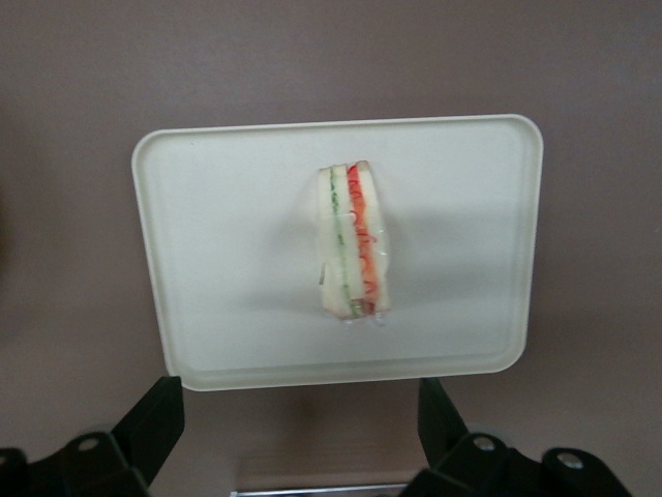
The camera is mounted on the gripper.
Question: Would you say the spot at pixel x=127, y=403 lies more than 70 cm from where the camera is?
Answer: no

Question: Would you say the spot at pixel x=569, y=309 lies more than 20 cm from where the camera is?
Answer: yes

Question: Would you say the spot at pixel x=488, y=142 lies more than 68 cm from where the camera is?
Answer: no

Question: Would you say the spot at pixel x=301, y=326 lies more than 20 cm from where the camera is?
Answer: yes

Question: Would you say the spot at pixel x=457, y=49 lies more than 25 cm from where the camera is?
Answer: yes

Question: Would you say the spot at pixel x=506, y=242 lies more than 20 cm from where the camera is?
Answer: yes

